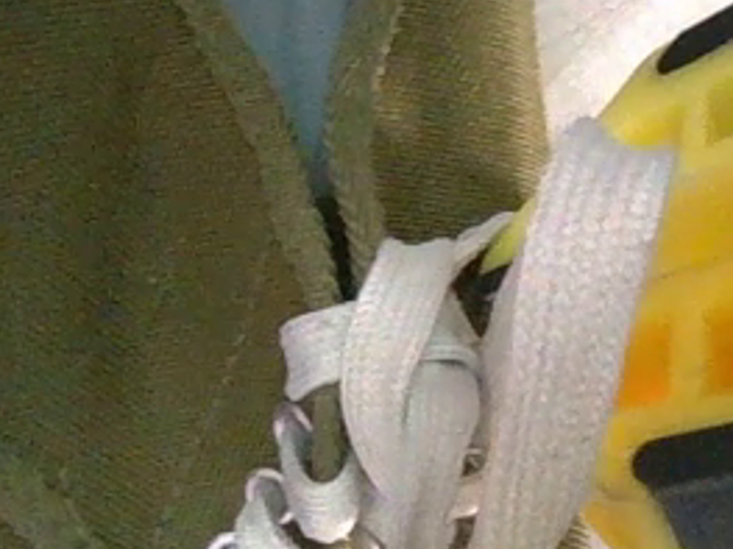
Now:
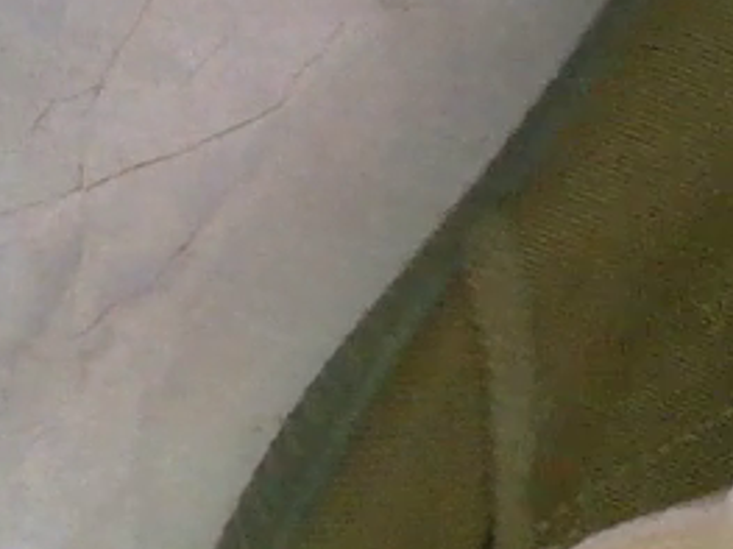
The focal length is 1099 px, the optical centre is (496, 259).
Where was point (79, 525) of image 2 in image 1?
out of view
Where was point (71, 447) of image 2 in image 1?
out of view
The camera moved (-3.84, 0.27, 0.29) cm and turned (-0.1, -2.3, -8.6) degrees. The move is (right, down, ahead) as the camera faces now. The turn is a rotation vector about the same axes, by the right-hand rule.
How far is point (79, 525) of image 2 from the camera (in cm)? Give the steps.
Same point in image 1: out of view, so can't triangulate
Estimated depth: about 16.2 cm
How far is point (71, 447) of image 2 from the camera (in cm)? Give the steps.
Same point in image 1: out of view, so can't triangulate
Estimated depth: about 16.0 cm
